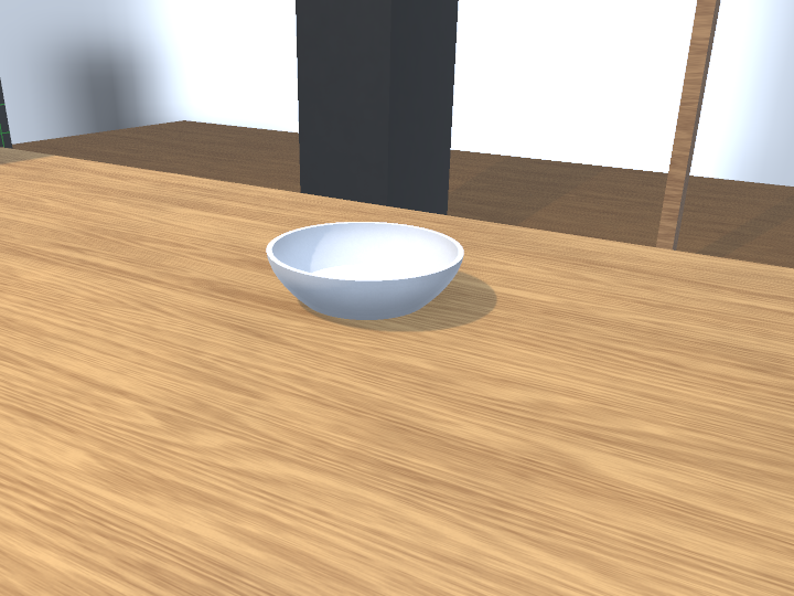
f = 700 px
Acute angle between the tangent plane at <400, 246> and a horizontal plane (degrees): 59
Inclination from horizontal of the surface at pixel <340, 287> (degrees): 74
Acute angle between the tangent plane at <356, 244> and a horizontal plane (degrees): 58
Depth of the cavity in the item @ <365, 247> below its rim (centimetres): 1.9
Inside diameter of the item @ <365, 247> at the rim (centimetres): 8.7
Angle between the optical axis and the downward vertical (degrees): 69
